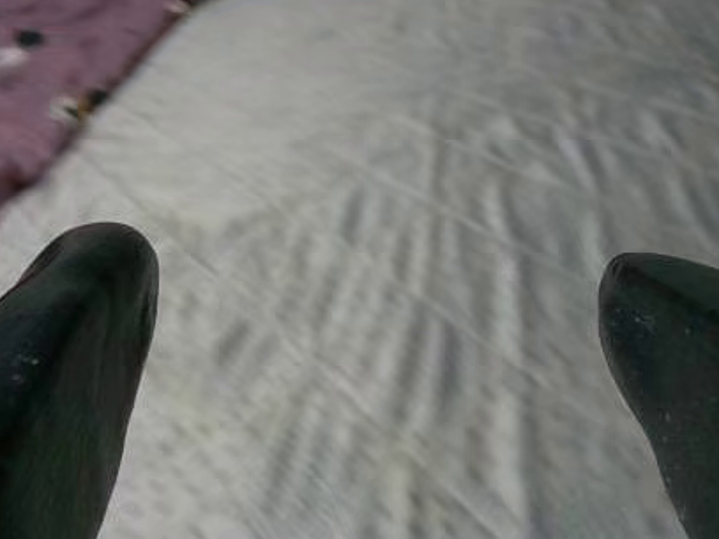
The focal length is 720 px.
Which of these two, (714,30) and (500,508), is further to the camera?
(714,30)

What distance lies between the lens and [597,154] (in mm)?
663

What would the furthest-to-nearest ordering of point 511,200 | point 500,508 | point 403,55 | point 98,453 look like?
point 403,55, point 511,200, point 500,508, point 98,453

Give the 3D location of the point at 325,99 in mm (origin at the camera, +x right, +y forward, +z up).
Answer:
(-41, 841, 201)

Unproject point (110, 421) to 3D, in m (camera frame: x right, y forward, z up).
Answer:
(-0.029, 0.085, -0.018)

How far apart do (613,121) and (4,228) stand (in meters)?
0.62

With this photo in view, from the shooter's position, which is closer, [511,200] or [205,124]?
[511,200]

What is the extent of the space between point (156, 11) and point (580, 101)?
29.42 inches

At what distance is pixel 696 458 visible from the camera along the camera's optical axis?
8.2cm

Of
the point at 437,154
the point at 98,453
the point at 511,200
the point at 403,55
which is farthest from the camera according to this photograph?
the point at 403,55

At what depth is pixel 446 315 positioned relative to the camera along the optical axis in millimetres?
522

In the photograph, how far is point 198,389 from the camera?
1.631 feet

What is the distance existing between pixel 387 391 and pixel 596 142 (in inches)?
13.90

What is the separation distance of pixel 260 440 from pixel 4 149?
0.55 m

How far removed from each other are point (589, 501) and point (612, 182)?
319 millimetres

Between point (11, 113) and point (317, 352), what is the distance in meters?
0.63

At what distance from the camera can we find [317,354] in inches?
20.02

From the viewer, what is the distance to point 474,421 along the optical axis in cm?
44.3

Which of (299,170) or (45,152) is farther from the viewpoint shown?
(45,152)

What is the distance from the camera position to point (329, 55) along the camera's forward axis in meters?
0.95

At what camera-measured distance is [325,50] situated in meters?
0.97

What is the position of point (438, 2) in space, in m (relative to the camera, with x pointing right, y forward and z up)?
(0.118, 1.057, 0.398)

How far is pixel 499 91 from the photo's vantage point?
0.80 metres
